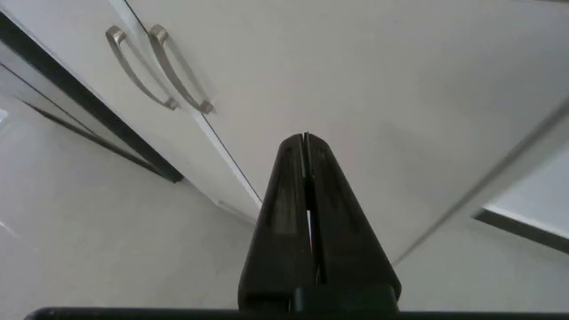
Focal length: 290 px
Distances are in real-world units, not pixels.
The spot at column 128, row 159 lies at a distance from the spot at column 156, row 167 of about 245 mm.
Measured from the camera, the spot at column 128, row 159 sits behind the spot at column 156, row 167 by 165 mm.
